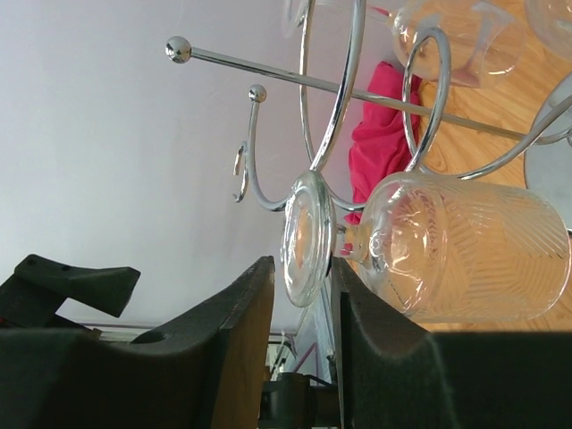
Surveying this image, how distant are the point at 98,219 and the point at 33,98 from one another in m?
0.237

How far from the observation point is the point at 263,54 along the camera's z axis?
57.3cm

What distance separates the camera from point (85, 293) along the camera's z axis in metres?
0.363

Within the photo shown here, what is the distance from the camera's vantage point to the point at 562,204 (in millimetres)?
275

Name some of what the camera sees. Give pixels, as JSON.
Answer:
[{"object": "wine glass", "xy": [469, 250]}]

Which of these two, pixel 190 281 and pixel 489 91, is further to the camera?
pixel 190 281

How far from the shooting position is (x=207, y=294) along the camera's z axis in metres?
0.903

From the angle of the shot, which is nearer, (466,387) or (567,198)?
(466,387)

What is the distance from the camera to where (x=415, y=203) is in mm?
149

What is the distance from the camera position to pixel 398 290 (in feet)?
0.486

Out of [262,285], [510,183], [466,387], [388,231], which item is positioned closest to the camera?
[466,387]

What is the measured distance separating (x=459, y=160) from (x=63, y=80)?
0.565 metres

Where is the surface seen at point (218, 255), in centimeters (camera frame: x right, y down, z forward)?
(-14.0, 8.6, 82.9)

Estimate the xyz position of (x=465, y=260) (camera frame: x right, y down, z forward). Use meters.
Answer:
(0.069, 0.018, 0.142)

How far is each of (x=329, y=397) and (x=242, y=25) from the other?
1.900 feet

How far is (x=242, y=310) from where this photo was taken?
9.1 centimetres

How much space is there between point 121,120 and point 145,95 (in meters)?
0.061

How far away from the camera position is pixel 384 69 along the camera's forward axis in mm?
571
